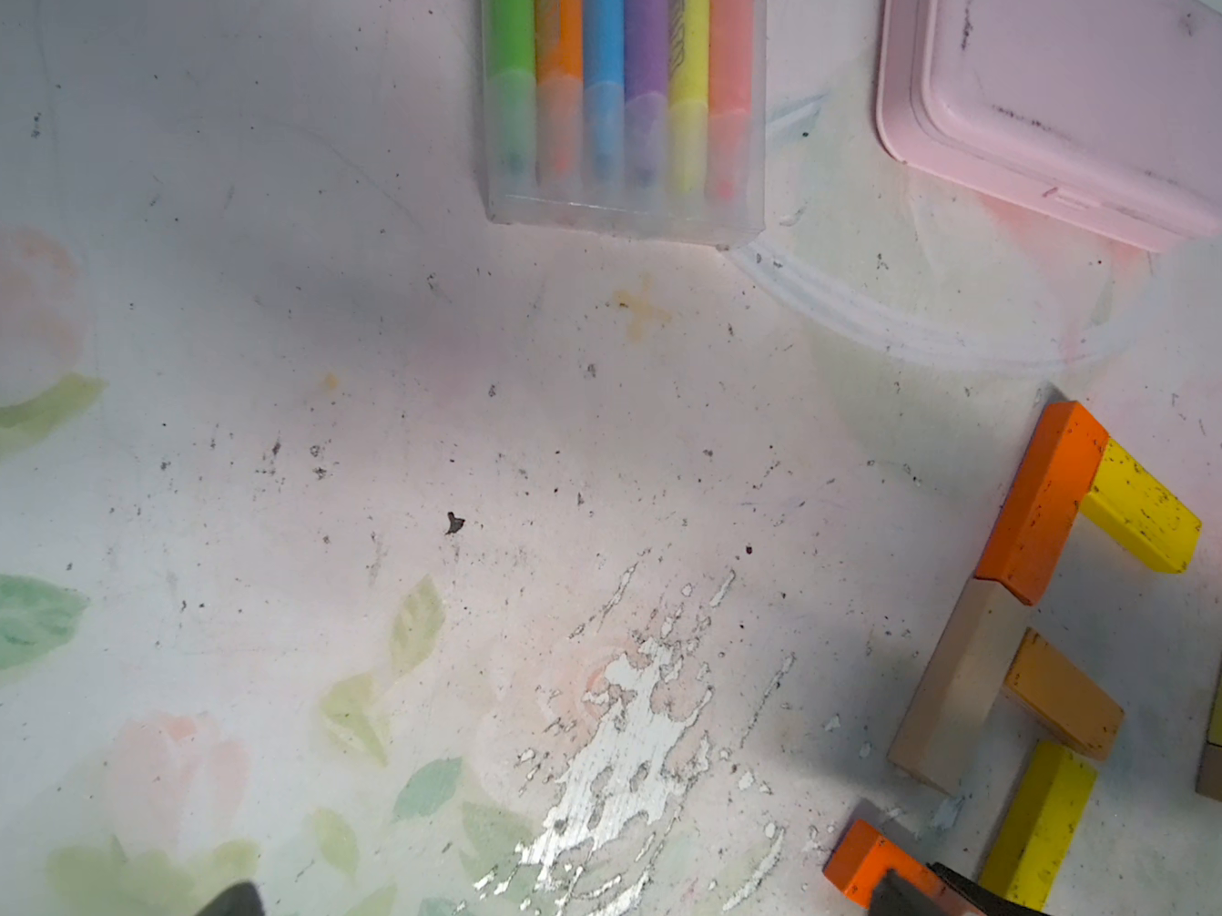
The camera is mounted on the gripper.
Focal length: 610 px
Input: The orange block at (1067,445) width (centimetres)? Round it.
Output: 3 centimeters
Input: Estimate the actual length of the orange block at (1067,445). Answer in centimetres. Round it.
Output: 9 centimeters
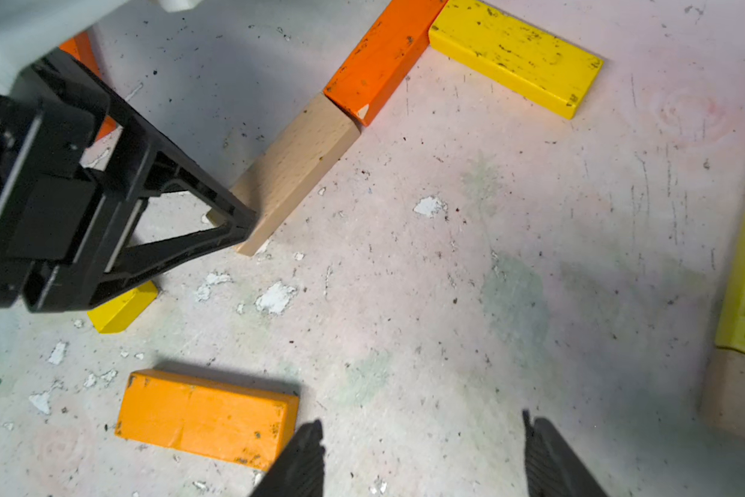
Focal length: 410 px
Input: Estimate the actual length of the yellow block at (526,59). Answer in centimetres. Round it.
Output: 9 centimeters
